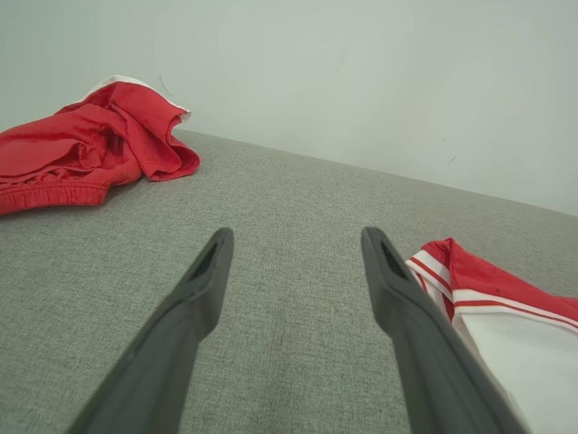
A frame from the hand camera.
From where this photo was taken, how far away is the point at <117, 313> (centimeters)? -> about 19.5 centimetres
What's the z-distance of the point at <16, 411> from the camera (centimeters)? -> about 15.2 centimetres
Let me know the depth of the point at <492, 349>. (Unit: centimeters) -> about 19.5 centimetres
